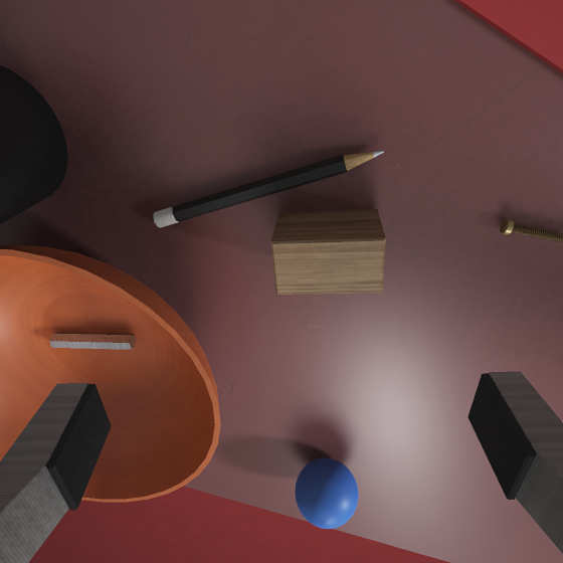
The bolt near (x=522, y=229) is at a depth of 0.192 meters.
The distance from the camera to the pencil near (x=261, y=188) is 0.192 meters.
As the crow flies, the bowl near (x=129, y=383) to the bolt near (x=522, y=229) is 0.244 meters.
The camera's distance to the spot at (x=377, y=95) comes out to 0.175 meters.
The block near (x=329, y=252) sits 0.175 meters from the camera.
Measured from the camera, the bowl near (x=129, y=383) is 0.272 meters away.
The estimated depth of the ball near (x=326, y=493) from the camera is 0.262 meters.
